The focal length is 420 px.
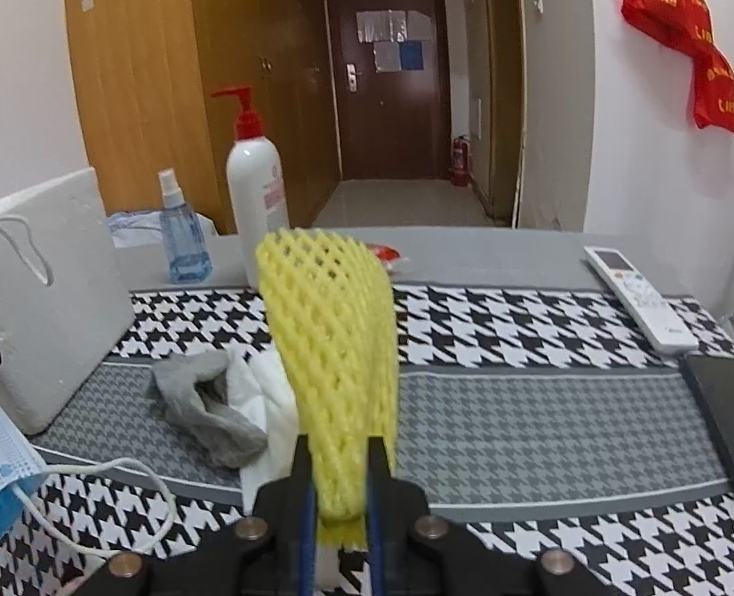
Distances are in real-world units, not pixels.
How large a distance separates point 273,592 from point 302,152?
2697 millimetres

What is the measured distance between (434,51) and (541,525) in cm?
382.5

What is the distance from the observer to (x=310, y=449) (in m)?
0.10

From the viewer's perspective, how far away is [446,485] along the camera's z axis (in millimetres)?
201

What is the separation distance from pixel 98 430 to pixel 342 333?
0.23 meters

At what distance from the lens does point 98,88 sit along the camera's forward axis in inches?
47.74

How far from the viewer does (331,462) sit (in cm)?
9.9

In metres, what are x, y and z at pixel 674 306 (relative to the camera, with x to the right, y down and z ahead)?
(0.327, -0.001, 0.351)

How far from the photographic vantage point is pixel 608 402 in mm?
244

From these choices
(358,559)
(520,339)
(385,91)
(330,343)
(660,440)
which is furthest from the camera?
(385,91)

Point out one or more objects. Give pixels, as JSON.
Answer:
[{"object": "gray sock", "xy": [206, 405]}]

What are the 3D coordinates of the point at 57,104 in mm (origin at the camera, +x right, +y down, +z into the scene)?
(-1156, -789, 1129)

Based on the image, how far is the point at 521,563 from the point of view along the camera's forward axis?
64mm

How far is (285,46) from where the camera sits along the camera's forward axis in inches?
82.31

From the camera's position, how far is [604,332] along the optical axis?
0.31 meters

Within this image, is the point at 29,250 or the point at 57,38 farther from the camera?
the point at 57,38

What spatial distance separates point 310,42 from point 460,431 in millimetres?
3143
